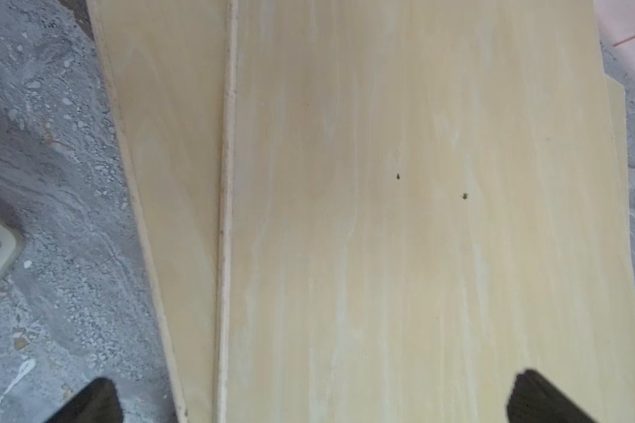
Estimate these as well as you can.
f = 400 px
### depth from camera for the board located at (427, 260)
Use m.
0.207 metres

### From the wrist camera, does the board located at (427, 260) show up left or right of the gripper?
right

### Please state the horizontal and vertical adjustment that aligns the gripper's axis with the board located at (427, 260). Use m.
0.058 metres to the right, 0.048 metres down

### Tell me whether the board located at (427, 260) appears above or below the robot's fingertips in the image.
above

